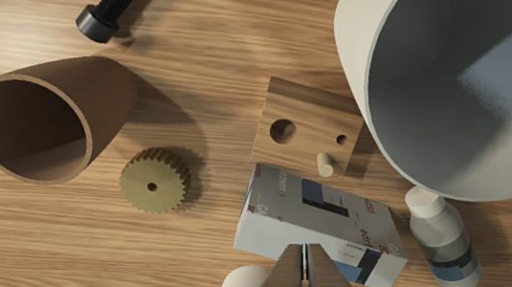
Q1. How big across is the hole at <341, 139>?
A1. 8 millimetres

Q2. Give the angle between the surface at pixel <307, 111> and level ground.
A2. 0 degrees

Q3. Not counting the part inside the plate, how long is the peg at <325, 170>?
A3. 19 millimetres

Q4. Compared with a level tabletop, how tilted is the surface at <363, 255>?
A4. 0 degrees

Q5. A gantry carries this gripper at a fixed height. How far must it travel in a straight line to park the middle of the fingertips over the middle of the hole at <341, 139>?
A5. 32 millimetres

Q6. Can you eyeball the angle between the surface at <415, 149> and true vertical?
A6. 1 degree

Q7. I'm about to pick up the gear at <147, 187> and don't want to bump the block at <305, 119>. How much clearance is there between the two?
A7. 68 millimetres

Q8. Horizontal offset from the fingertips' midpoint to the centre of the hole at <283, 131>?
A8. 12 millimetres

